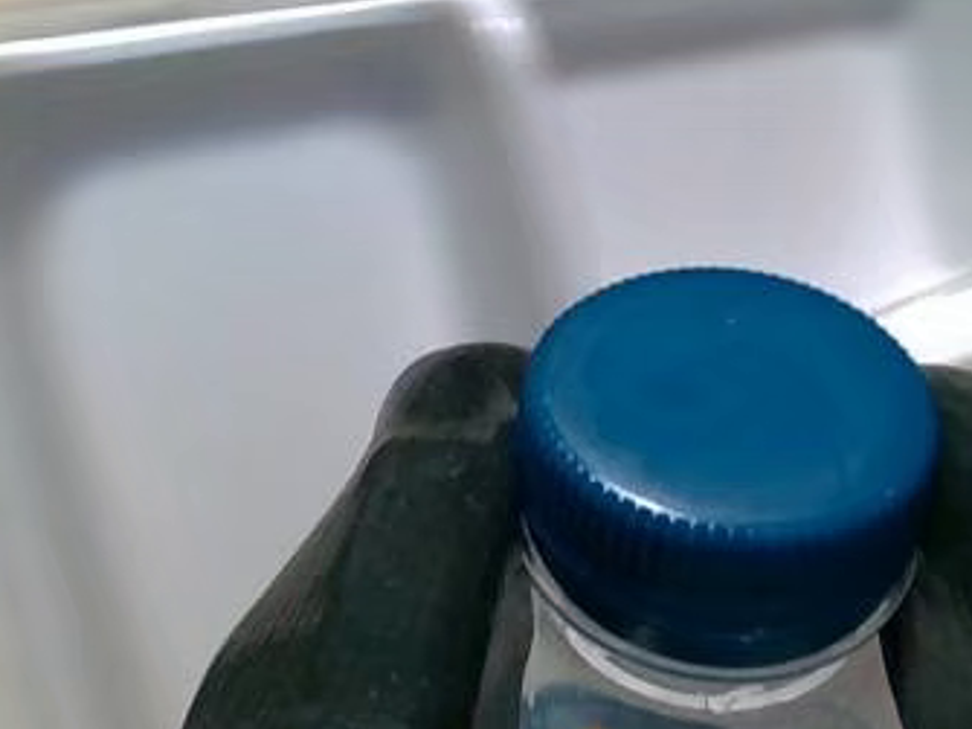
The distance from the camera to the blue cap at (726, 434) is 7.5 centimeters.
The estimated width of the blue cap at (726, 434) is 2.6 centimeters.
